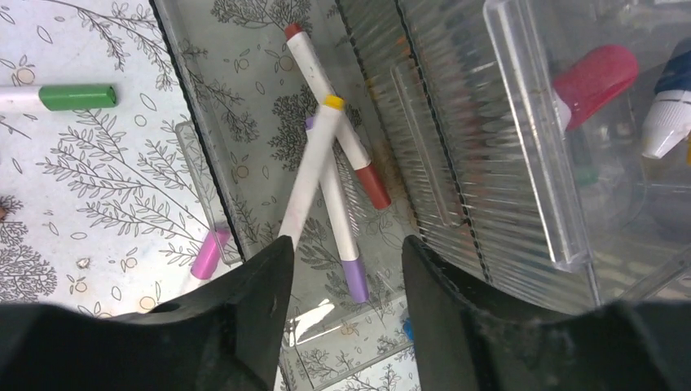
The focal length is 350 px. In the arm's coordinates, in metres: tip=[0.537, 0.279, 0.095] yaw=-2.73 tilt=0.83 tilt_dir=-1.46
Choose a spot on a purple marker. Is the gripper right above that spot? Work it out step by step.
Purple marker: pixel (329, 179)
Going straight down, the gripper lands at: (308, 216)
Error right in the image ≈ 0.009 m
Error up in the image ≈ 0.024 m
Image right, in the arm's axes = (cos(yaw), sin(yaw)) = (cos(-2.73), sin(-2.73)) = (-0.916, -0.400)
Image up, in the arm's axes = (-sin(yaw), cos(yaw)) = (0.400, -0.916)
Move = error right × image right + error up × image up = 0.009 × (-0.916, -0.400) + 0.024 × (0.400, -0.916) = (0.001, -0.026) m
Goal = tip + move = (0.537, 0.279) + (0.001, -0.026) = (0.538, 0.253) m
Distance to move = √(0.001² + (-0.026)²) = 0.026 m
Lined up (within 0.02 m)? 0.026 ≥ 0.02, so no
